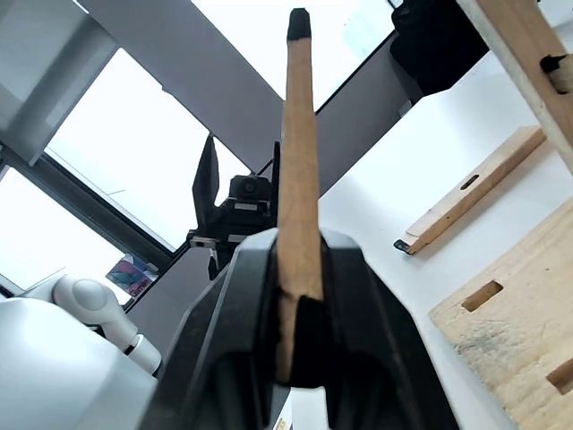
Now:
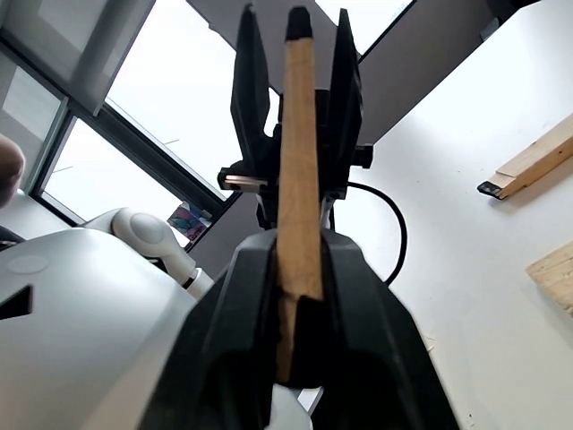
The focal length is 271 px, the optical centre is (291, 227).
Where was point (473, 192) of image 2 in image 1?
[391, 247]
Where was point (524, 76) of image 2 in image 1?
[425, 152]
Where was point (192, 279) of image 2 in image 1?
[132, 346]
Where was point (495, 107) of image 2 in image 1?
[405, 177]
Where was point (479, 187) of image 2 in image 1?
[394, 244]
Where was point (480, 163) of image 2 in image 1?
[397, 222]
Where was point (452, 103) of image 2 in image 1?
[375, 170]
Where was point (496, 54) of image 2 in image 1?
[406, 132]
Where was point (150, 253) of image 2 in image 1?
[92, 320]
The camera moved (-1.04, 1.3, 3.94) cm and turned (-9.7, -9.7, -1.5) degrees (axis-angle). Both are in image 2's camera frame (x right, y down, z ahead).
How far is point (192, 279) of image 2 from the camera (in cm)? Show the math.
Same point in image 1: (132, 346)
Lens distortion: small
With the camera's turn undone = (132, 346) rotated by (9.7, 9.7, 1.5) degrees = (193, 285)
Disparity in y = 285 − 279 = 6 px, too small to triangulate
Depth ≈ 40.9 cm
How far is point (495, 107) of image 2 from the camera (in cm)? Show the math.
Same point in image 1: (405, 177)
Lens distortion: small
With the camera's turn undone = (405, 177) rotated by (9.7, 9.7, 1.5) degrees = (474, 124)
Disparity in x = 474 − 495 = -21 px
Pixels from centre = 474 − 291 = 183 px
Depth = (focal length × move right − pixels from centre × move ahead) / disparity = (271 × (-1.04) − 183 × 3.94) / (-21) = (-281.84 − 721.02) / (-21) = -1002.86 / (-21) = 47.8 cm
